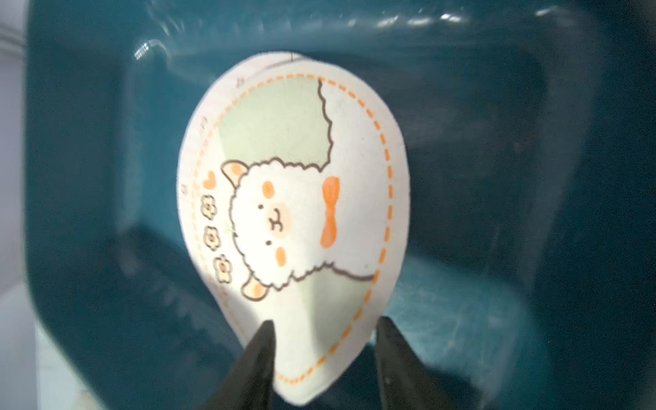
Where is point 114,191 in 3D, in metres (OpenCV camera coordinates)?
(-0.206, -0.010, 0.226)

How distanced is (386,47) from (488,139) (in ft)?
0.222

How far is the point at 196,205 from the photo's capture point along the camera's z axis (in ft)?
0.585

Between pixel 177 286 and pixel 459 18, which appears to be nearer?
pixel 459 18

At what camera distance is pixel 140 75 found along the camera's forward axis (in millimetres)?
212

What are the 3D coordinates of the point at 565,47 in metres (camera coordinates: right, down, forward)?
(0.096, -0.057, 0.091)

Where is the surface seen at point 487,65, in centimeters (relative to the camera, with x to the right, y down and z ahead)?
(7.4, -5.7, 10.4)

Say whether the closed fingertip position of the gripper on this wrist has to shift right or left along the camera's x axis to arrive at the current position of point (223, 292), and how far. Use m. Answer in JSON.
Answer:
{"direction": "left", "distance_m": 0.071}

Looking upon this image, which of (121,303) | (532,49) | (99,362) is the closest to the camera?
(532,49)

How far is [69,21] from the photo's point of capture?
17.3cm

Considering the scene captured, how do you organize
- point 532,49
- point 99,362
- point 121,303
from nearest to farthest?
point 532,49 < point 99,362 < point 121,303

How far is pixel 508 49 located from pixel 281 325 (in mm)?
168

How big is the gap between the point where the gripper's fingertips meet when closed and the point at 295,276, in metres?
0.038

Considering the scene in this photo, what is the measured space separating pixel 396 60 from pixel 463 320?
12.7 centimetres

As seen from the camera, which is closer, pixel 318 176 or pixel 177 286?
pixel 318 176

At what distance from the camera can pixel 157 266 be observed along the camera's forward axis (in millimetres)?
220

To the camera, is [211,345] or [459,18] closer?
[459,18]

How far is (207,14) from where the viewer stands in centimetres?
16.2

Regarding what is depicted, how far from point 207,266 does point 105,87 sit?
18.0cm

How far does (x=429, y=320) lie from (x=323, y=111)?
11.7 centimetres

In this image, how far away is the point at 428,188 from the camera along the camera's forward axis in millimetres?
117

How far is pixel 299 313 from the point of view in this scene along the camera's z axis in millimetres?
125

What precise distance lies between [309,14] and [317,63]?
32 mm

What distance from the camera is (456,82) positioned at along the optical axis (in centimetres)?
10.9

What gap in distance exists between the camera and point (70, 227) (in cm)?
20.3

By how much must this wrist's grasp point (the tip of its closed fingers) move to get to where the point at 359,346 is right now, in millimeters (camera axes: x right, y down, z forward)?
(16, 14, 14)

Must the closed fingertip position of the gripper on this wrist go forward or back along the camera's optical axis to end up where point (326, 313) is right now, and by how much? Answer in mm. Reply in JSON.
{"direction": "forward", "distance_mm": 22}
